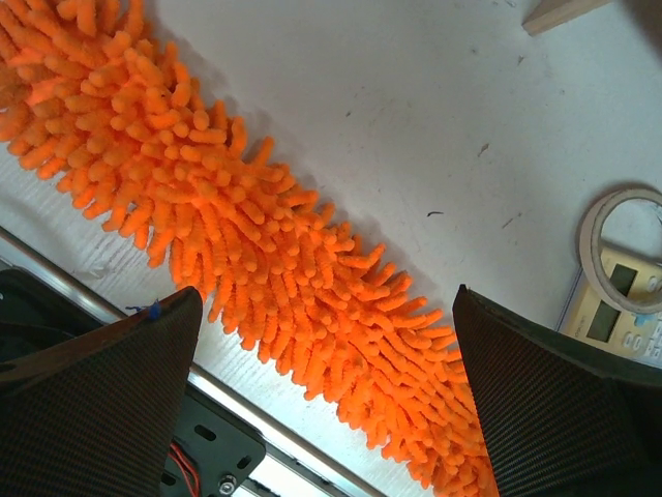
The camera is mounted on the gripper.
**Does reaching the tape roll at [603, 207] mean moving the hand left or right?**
right

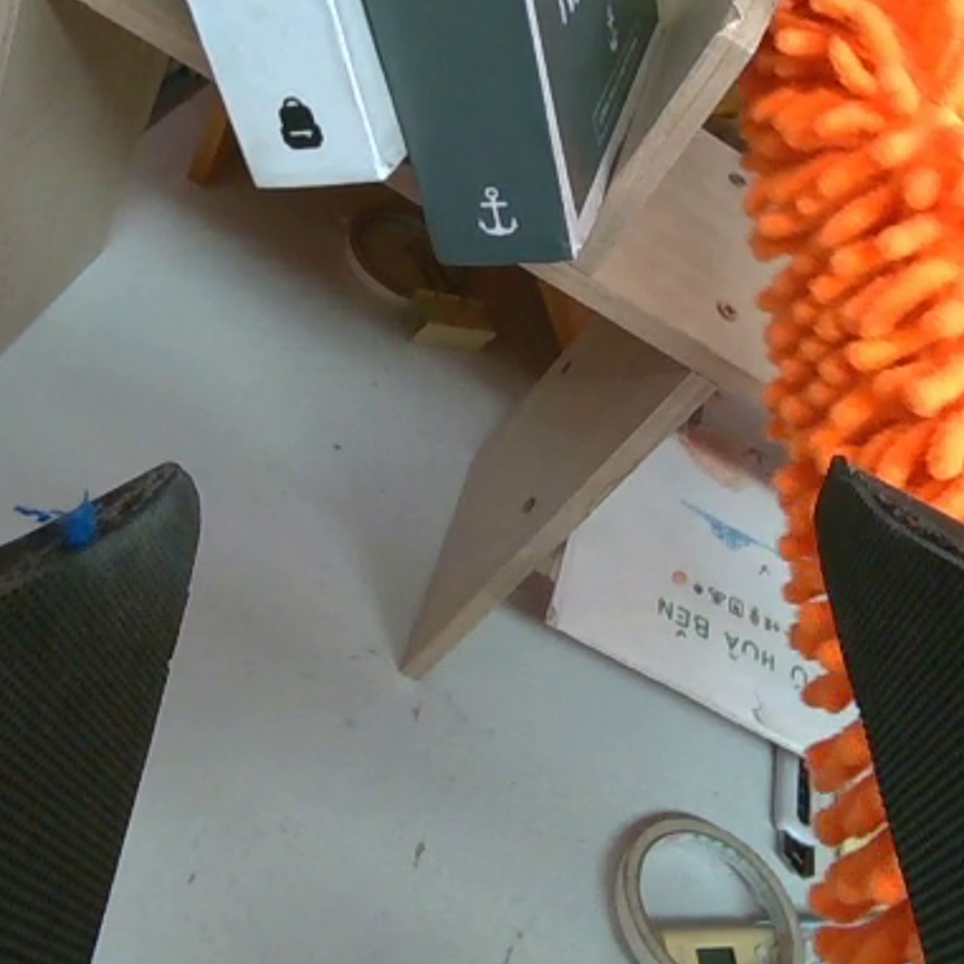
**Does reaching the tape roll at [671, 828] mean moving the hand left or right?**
right

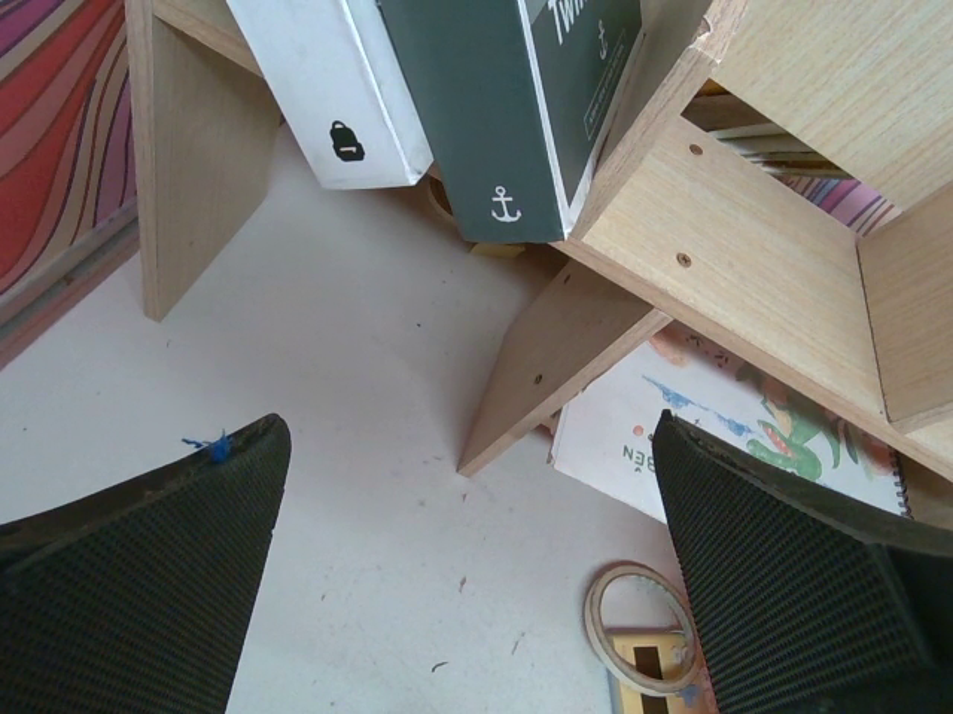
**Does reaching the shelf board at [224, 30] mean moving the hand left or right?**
left

